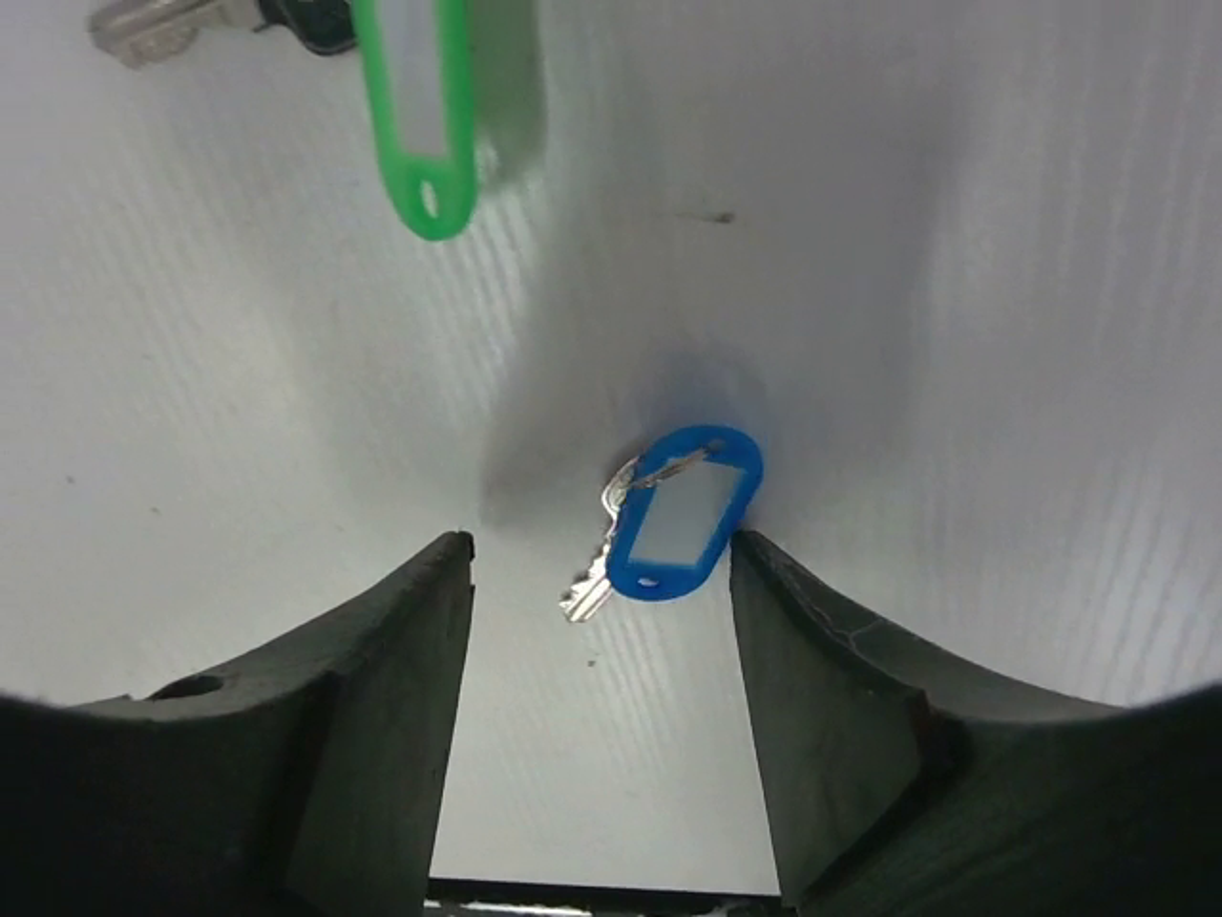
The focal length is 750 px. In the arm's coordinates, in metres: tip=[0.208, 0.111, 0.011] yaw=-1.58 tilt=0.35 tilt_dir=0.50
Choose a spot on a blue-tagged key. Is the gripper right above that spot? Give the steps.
Blue-tagged key: pixel (678, 522)
Where the gripper would land: (604, 534)
Gap right in the image: about 0.015 m
Gap up in the image: about 0.004 m
Image right, in the arm's axes = (cos(yaw), sin(yaw)) = (cos(-1.58), sin(-1.58)) = (-0.009, -1.000)
Image up, in the arm's axes = (-sin(yaw), cos(yaw)) = (1.000, -0.009)
Move = gap right * image right + gap up * image up = 0.015 * (-0.009, -1.000) + 0.004 * (1.000, -0.009) = (0.004, -0.015) m
Goal = tip + move = (0.208, 0.111) + (0.004, -0.015) = (0.212, 0.096) m
Length of the move = sqrt(0.004^2 + (-0.015)^2) = 0.016 m
Lined up (within 0.02 m)? 0.016 < 0.02, so yes
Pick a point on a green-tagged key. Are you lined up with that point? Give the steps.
Green-tagged key: pixel (443, 115)
Where the gripper would land: (604, 534)
Gap right in the image: about -0.020 m
Gap up in the image: about 0.080 m
Image right, in the arm's axes = (cos(yaw), sin(yaw)) = (cos(-1.58), sin(-1.58)) = (-0.009, -1.000)
Image up, in the arm's axes = (-sin(yaw), cos(yaw)) = (1.000, -0.009)
Move = gap right * image right + gap up * image up = -0.020 * (-0.009, -1.000) + 0.080 * (1.000, -0.009) = (0.080, 0.019) m
Goal = tip + move = (0.208, 0.111) + (0.080, 0.019) = (0.288, 0.130) m
Length of the move = sqrt(0.080^2 + 0.019^2) = 0.082 m
Lined up (within 0.02 m)? 0.082 >= 0.02, so no
